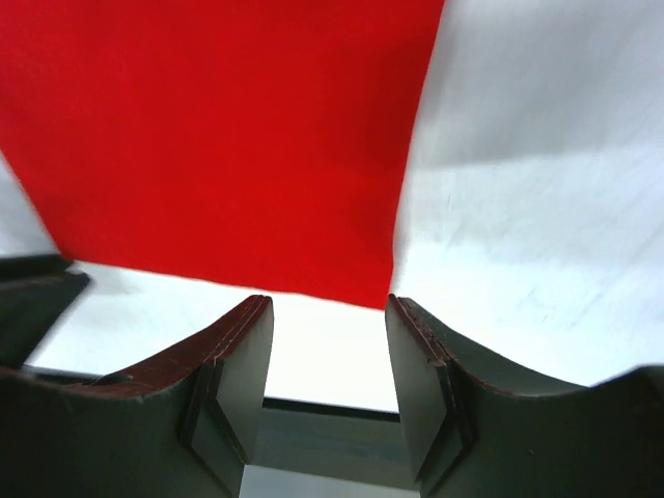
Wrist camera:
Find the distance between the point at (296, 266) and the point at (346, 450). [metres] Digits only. 0.243
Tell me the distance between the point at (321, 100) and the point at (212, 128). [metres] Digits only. 0.056
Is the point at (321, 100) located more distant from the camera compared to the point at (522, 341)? no
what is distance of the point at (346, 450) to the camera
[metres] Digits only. 0.391
